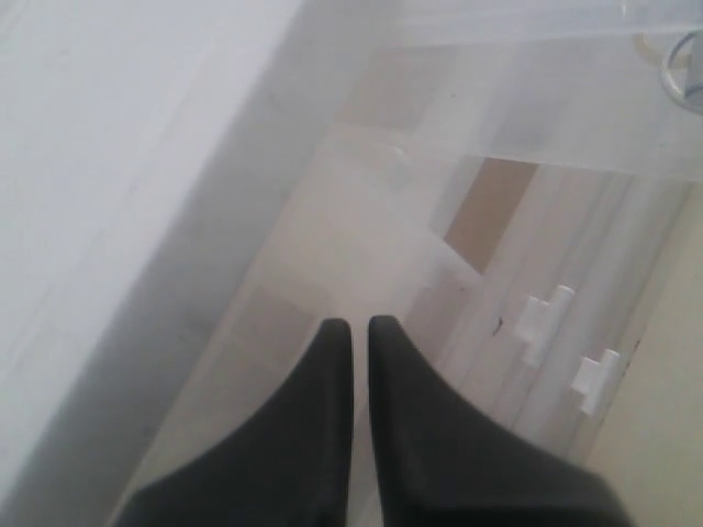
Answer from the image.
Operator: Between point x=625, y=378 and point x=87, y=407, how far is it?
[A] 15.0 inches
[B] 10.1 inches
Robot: B
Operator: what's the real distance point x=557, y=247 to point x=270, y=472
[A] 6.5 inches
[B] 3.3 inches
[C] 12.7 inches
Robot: A
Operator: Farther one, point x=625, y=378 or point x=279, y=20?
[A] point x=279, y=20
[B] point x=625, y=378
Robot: B
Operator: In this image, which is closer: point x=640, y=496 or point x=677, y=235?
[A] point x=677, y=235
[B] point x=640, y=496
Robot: B
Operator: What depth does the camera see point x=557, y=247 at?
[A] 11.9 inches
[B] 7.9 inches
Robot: B
